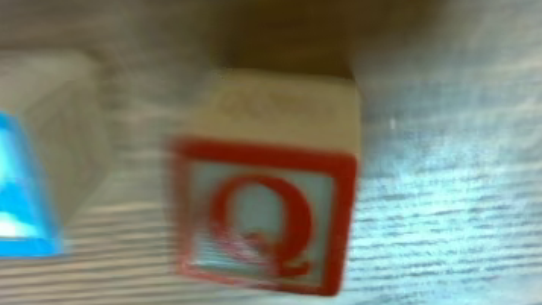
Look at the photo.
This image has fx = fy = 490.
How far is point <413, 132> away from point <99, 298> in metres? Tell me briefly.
0.096 m
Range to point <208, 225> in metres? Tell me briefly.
Approximately 0.082 m.
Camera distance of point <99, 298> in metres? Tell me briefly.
0.138 m or so.
